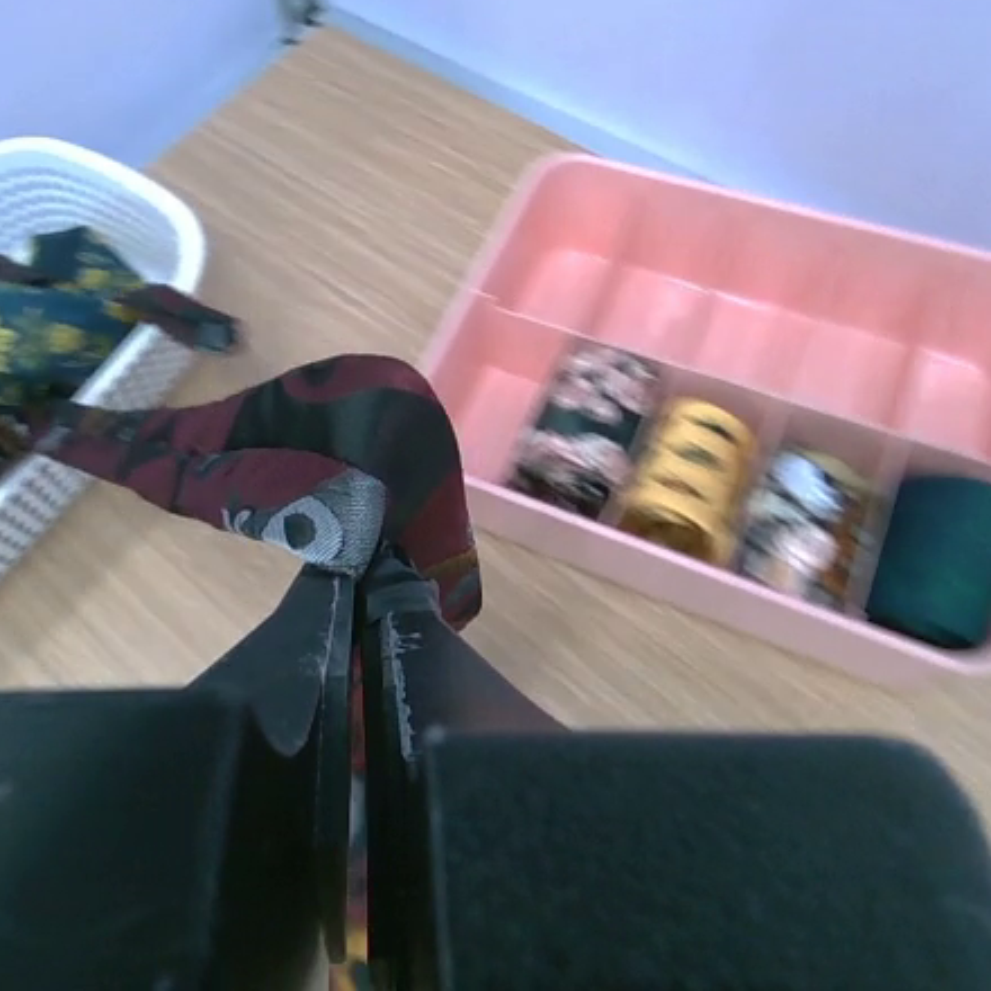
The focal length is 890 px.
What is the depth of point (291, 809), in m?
0.05
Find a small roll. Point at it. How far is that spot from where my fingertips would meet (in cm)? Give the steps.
Where the fingertips would meet: at (360, 556), depth ≈ 14.9 cm
Small roll: at (570, 460), depth ≈ 45.2 cm
Ahead = object depth - fingertip depth = 45.2 - 14.9 = 30.3 cm
Right of the fingertips ≈ 10.2 cm
Down from the fingertips ≈ -1.2 cm
Straight-line distance = √(ahead² + right² + down²) = √(30.3² + 10.2² + (-1.2)²) = 32.0 cm
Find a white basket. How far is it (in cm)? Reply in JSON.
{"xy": [16, 190], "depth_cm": 64.3}
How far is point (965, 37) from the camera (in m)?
0.45
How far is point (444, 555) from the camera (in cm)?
15.2
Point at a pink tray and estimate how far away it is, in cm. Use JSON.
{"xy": [881, 347], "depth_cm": 53.5}
